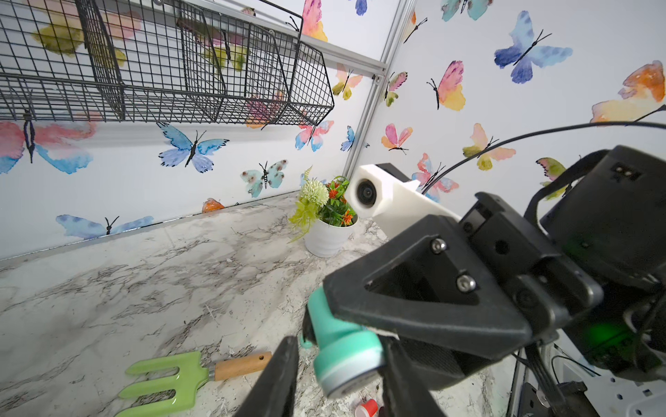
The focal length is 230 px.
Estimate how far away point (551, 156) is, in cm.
55.2
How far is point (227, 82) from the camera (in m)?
0.464
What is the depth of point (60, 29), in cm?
29.7
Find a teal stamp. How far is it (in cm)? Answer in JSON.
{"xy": [335, 335], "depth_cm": 8.4}
